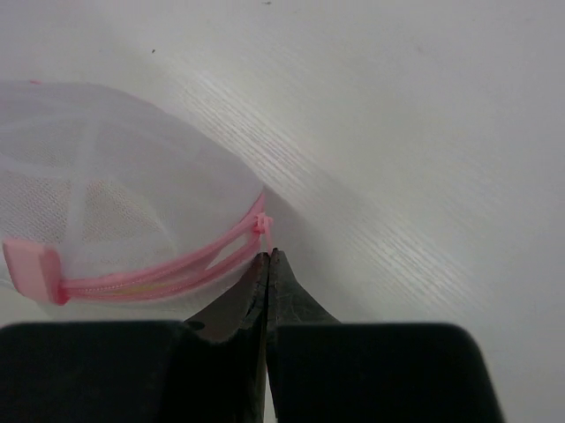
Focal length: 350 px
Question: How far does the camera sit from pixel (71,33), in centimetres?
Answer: 28.8 cm.

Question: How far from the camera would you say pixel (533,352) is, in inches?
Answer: 8.9 in.

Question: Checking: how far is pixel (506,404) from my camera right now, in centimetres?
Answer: 22.7 cm.

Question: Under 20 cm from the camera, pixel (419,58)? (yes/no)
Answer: No.

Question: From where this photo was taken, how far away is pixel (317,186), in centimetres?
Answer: 25.1 cm.

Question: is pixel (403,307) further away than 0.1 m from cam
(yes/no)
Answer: Yes.

